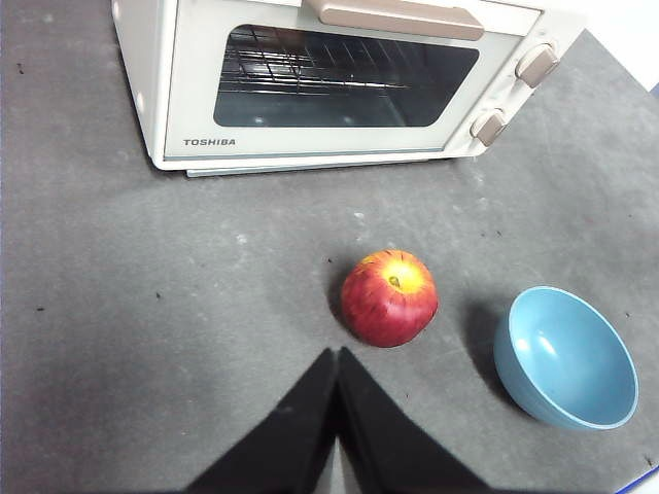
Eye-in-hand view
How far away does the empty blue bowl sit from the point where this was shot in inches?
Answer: 16.8
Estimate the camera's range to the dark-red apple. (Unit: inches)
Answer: 13.3
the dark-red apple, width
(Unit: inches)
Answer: 3.1
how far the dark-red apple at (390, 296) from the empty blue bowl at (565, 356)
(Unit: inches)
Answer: 7.9
